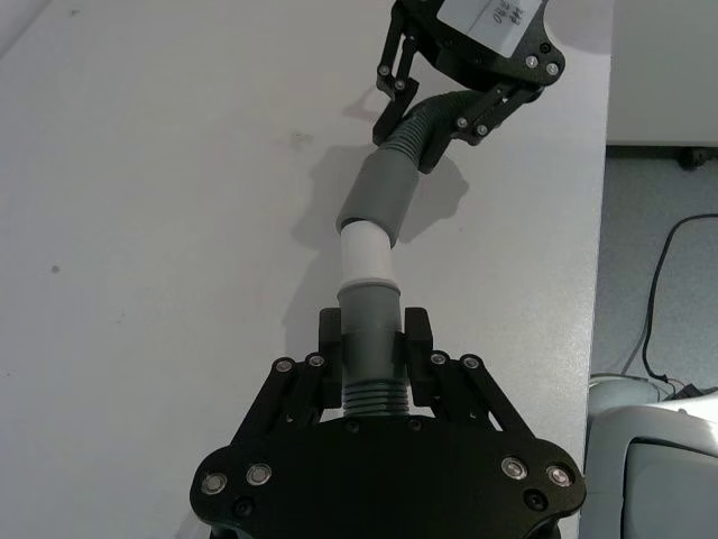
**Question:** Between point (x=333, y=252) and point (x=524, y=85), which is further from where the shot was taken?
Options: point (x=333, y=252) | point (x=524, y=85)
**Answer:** point (x=333, y=252)

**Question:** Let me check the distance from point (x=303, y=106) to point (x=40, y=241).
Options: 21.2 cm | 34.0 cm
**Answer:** 21.2 cm

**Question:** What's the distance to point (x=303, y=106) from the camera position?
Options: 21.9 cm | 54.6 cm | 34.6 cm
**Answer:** 34.6 cm

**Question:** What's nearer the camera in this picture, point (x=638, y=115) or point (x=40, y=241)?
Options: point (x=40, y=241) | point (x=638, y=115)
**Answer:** point (x=40, y=241)

